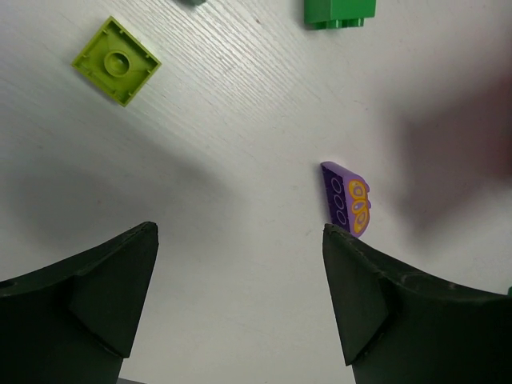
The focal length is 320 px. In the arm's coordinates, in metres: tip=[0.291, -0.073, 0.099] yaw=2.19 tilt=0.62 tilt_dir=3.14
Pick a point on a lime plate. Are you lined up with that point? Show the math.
Lime plate: at (117, 61)
Spot straight below the gripper: (195, 175)
Gap right in the picture ≈ -0.041 m
Gap up in the picture ≈ 0.075 m
Picture right, in the arm's axes = (cos(yaw), sin(yaw)) = (cos(2.19), sin(2.19)) = (-0.580, 0.814)
Picture up, in the arm's axes = (-sin(yaw), cos(yaw)) = (-0.814, -0.580)
Move = gap right × picture right + gap up × picture up = -0.041 × (-0.580, 0.814) + 0.075 × (-0.814, -0.580) = (-0.037, -0.077) m
New position = tip + move = (0.291, -0.073) + (-0.037, -0.077) = (0.254, -0.150) m
Distance to move = √((-0.037)² + (-0.077)²) = 0.085 m
Lined up (within 0.02 m)? 0.085 ≥ 0.02, so no
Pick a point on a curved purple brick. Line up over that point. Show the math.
Curved purple brick: at (349, 197)
Spot straight below the gripper: (195, 175)
Gap right in the picture ≈ 0.109 m
Gap up in the picture ≈ -0.021 m
Picture right, in the arm's axes = (cos(yaw), sin(yaw)) = (cos(2.19), sin(2.19)) = (-0.580, 0.814)
Picture up, in the arm's axes = (-sin(yaw), cos(yaw)) = (-0.814, -0.580)
Move = gap right × picture right + gap up × picture up = 0.109 × (-0.580, 0.814) + (-0.021) × (-0.814, -0.580) = (-0.046, 0.101) m
New position = tip + move = (0.291, -0.073) + (-0.046, 0.101) = (0.245, 0.028) m
Distance to move = √((-0.046)² + 0.101²) = 0.111 m
Lined up already (within 0.02 m)? 0.111 ≥ 0.02, so no
